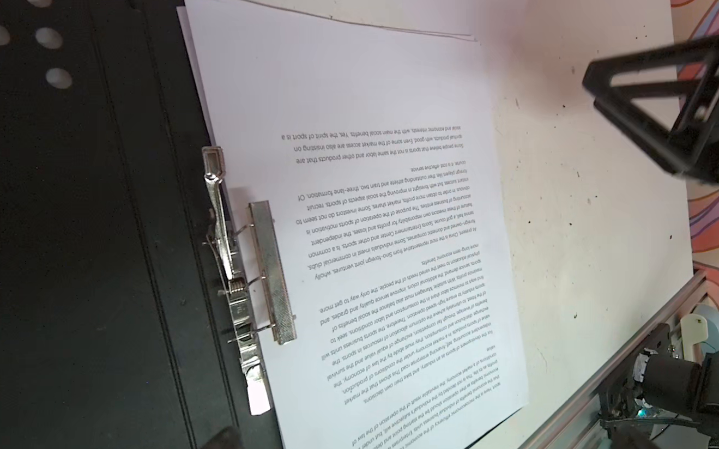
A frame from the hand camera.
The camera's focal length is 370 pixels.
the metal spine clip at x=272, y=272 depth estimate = 7.8 in.
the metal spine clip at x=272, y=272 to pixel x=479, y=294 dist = 6.9 in.
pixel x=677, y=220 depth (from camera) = 19.8 in.
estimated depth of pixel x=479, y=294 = 11.5 in.
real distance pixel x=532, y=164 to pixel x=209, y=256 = 11.2 in.
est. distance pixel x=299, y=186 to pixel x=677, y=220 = 23.7 in.
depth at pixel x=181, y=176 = 7.9 in.
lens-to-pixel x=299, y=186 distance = 8.9 in.
